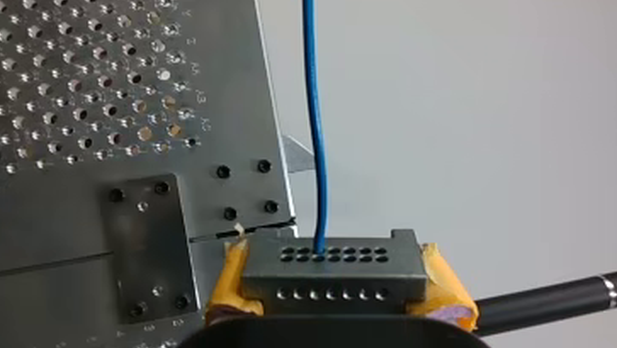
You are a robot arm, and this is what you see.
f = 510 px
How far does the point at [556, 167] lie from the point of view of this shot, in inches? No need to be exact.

16 in.

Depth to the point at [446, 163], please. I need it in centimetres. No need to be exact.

41 cm.

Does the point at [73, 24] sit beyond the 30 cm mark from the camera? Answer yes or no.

Yes.

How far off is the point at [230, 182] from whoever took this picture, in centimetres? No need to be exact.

37 cm.

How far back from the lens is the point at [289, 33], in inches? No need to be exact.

15 in.

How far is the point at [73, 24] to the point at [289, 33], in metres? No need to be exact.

0.15 m.

